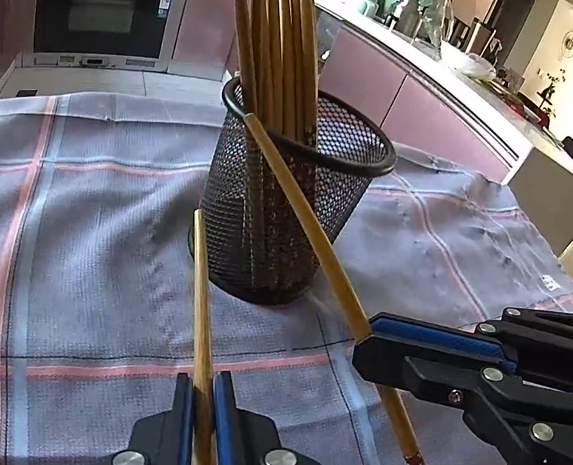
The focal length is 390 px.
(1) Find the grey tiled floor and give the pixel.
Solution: Can't see any grey tiled floor.
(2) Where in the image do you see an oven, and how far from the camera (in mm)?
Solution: (102, 0), 1744 mm
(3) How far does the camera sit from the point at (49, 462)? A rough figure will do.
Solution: ~109 mm.
